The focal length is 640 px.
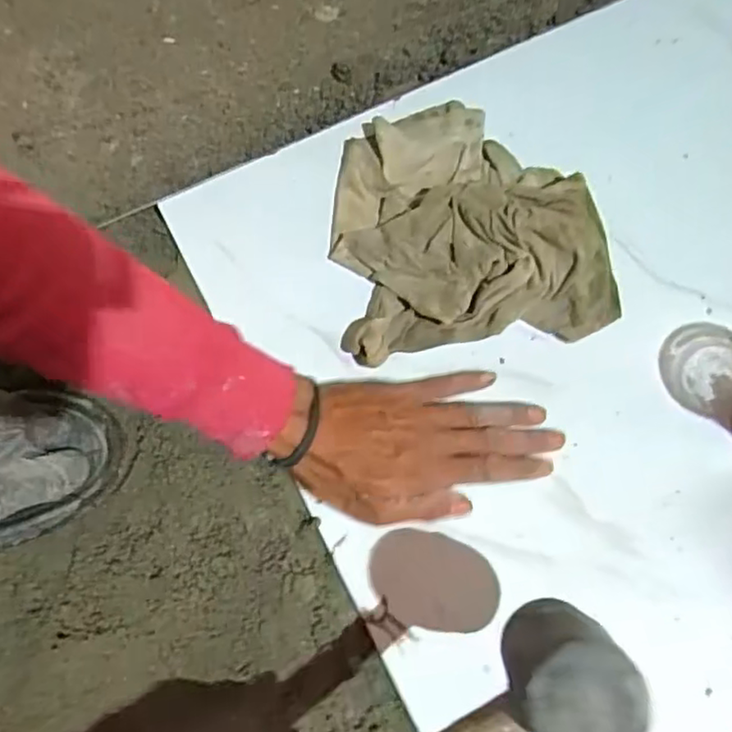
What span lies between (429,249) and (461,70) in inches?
7.99

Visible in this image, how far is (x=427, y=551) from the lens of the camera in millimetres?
438

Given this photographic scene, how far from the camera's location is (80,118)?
0.605 m

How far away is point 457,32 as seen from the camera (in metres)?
0.610

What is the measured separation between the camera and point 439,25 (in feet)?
2.037

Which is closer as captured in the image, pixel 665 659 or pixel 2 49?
pixel 665 659

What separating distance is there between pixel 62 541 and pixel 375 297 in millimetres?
290

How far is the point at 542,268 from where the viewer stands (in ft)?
1.549

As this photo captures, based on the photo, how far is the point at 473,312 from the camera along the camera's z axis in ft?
1.579

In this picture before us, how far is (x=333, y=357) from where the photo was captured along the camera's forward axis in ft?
1.631

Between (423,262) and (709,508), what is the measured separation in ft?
0.882

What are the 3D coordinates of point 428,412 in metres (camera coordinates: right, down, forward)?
(0.044, 0.032, 0.446)

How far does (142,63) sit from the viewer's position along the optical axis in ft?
2.071

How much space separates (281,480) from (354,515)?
69 mm

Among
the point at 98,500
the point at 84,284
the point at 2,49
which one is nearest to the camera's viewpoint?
the point at 84,284

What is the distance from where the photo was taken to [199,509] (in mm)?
462

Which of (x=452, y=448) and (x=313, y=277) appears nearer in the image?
(x=452, y=448)

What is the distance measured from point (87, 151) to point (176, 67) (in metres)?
0.121

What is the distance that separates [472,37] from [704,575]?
506mm

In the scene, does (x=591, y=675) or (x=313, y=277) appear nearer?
(x=591, y=675)

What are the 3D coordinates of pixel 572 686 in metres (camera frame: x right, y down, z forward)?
(0.085, 0.133, 0.265)

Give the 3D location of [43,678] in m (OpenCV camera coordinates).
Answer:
(-0.214, 0.208, 0.426)

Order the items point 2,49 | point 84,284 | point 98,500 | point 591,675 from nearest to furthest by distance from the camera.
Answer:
1. point 591,675
2. point 84,284
3. point 98,500
4. point 2,49
